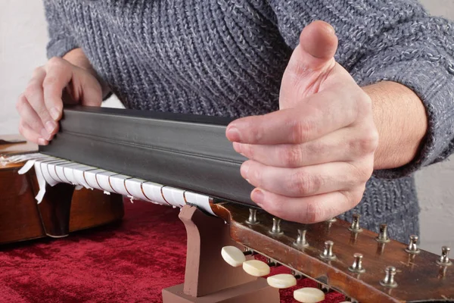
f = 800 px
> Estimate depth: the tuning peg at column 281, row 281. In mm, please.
591 millimeters.
